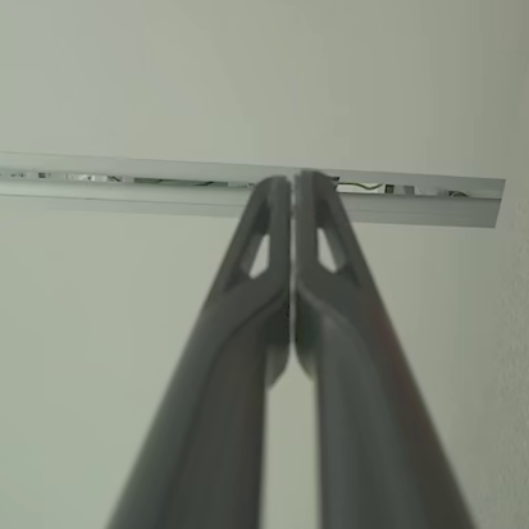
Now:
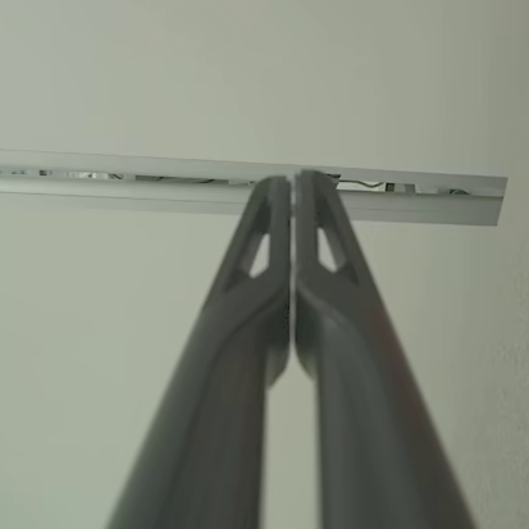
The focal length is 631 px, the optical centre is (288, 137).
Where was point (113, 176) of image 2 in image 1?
[112, 178]
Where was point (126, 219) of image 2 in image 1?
[124, 222]
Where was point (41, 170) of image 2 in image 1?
[40, 173]
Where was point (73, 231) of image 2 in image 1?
[72, 233]
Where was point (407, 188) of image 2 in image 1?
[407, 190]
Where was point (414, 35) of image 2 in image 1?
[412, 37]
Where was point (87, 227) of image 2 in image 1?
[86, 229]
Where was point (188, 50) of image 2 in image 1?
[187, 53]
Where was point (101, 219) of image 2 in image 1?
[100, 222]
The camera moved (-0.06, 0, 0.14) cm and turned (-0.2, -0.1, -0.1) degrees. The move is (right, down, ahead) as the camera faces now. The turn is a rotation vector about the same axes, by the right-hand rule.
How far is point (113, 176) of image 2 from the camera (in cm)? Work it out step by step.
Same point in image 1: (112, 178)
Lens distortion: small
With the camera's turn undone = (112, 178) rotated by (0.2, 0.1, 0.1) degrees = (113, 175)
Shift in y = 175 - 176 = -1 px, too small to triangulate
Depth ≈ 81.1 cm
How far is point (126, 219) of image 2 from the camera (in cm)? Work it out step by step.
Same point in image 1: (124, 222)
Lens distortion: small
With the camera's turn undone = (124, 222) rotated by (0.2, 0.1, 0.1) degrees = (125, 219)
Shift in x = 125 - 126 = -1 px, too small to triangulate
Depth ≈ 82.7 cm
